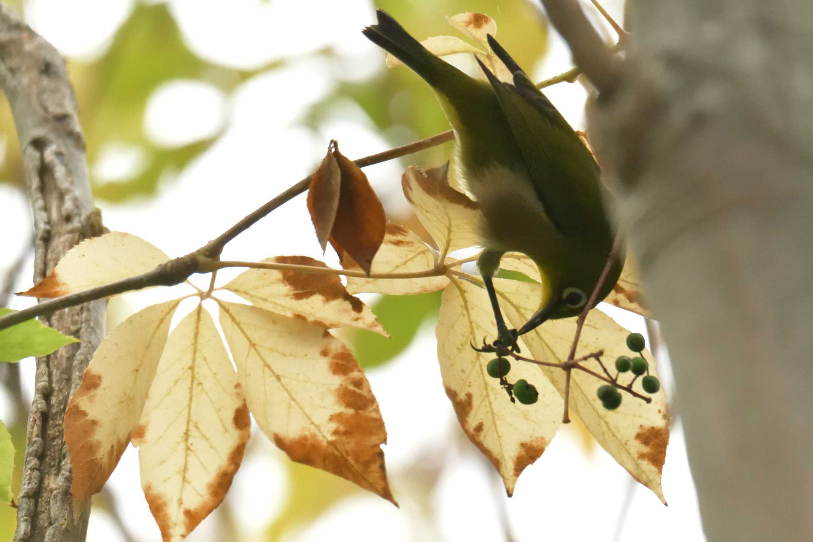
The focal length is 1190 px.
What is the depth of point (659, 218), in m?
0.154
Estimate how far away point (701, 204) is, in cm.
15.1
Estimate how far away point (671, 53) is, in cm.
15.3
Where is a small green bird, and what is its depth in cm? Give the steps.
Pixel: (519, 178)
Endpoints: (380, 10), (598, 300)
Apparent size = √((598 - 380)² + (300 - 10)²) = 363 px
Actual size ≈ 11.4 cm
Depth = focal length × actual size / apparent size = 1190 × 11.4 / 363 = 37.4 cm
